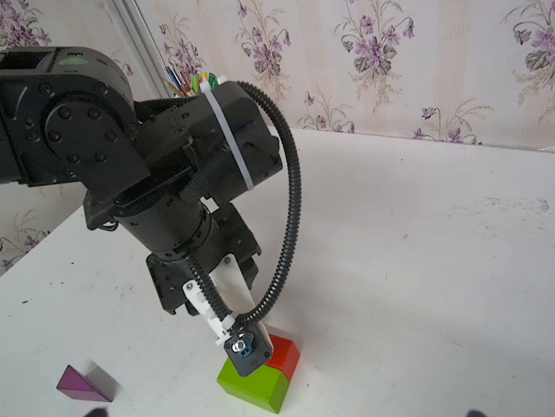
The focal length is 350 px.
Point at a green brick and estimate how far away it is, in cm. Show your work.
Location: (261, 388)
Endpoints: (222, 369), (285, 394)
Size in pixels = √((285 − 222)² + (394 − 369)²) = 68 px
Physical size ≈ 6.6 cm
Depth = focal length × physical size ÷ size in pixels = 350 × 6.6 ÷ 68 = 34.0 cm
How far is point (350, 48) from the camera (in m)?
0.565
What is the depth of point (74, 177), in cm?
21.2
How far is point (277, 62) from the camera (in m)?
0.652
